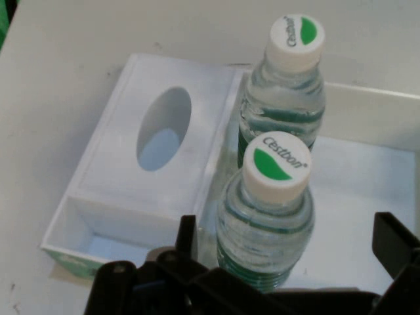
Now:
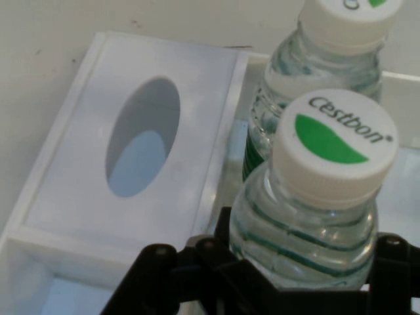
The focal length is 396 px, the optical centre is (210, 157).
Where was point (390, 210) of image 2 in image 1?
[353, 194]
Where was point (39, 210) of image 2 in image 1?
[89, 178]
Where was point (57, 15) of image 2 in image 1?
[95, 37]
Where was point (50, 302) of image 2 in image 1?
[90, 254]
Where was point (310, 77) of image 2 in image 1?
[275, 88]
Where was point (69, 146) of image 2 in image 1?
[110, 135]
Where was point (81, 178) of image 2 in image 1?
[119, 158]
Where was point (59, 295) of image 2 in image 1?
[96, 249]
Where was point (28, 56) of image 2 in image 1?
[72, 70]
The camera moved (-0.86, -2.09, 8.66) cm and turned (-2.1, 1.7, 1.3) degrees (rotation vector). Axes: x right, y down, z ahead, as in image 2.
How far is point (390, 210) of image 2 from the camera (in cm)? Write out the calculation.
Match in image 1: (353, 194)
Lens distortion: small
Without the rotation = (353, 194) rotated by (2.1, -1.7, -1.3) degrees = (340, 176)
Parallax in x = 340 − 390 = -50 px
Pixels from centre = 340 − 210 = 130 px
Depth = (focal length × move right − pixels from centre × move ahead) ÷ parallax = (396 × (-0.86) − 130 × 8.66) ÷ (-50) = (-340.56 − 1125.8) ÷ (-50) = -1466.36 ÷ (-50) = 29.3 cm
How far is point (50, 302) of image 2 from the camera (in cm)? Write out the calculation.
Match in image 1: (90, 254)
Lens distortion: small
Without the rotation = (90, 254) rotated by (2.1, -1.7, -1.3) degrees = (80, 242)
Parallax in y = 242 − 302 = -60 px
Pixels from centre = 242 − 157 = 85 px
Depth = (focal length × move down − pixels from centre × move ahead) ÷ parallax = (396 × (-2.09) − 85 × 8.66) ÷ (-60) = (-827.64 − 736.1) ÷ (-60) = -1563.74 ÷ (-60) = 26.1 cm
